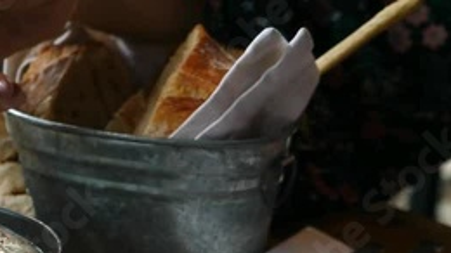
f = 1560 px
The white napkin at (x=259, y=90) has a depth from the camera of 0.96m.
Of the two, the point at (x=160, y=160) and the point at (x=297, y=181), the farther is the point at (x=297, y=181).
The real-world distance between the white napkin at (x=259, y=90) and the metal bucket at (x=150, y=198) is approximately 0.10m.
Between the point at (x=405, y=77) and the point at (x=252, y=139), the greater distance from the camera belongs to the point at (x=405, y=77).
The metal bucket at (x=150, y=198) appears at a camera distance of 1.00m.
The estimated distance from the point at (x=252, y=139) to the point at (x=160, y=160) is 0.06m.
